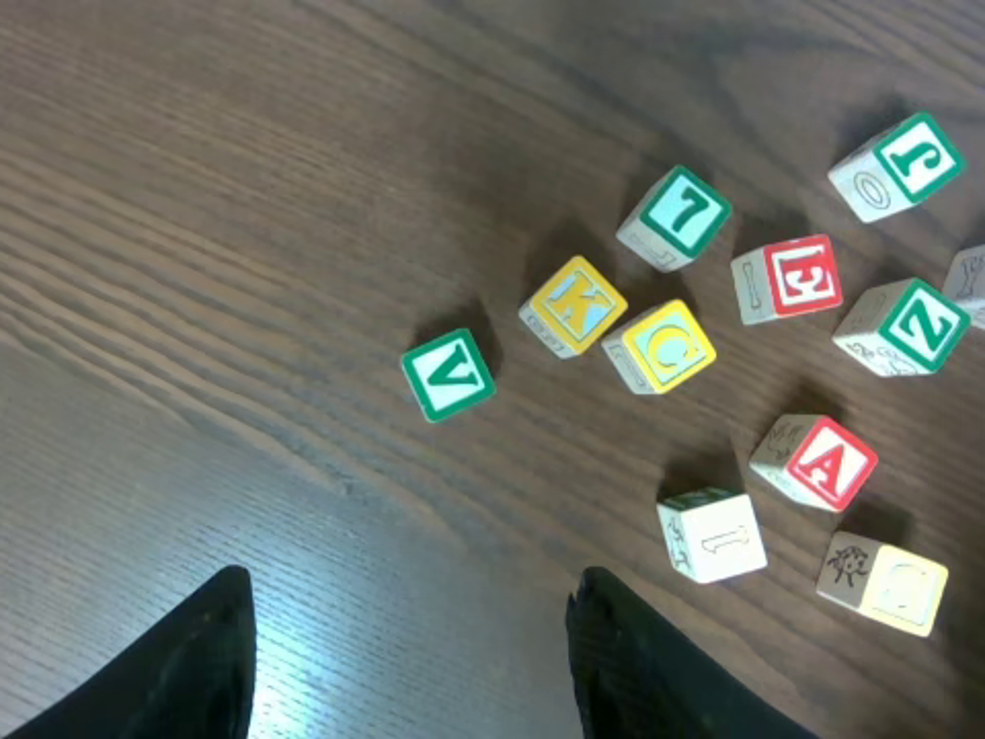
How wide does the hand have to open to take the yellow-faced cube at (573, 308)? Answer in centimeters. 3.4 cm
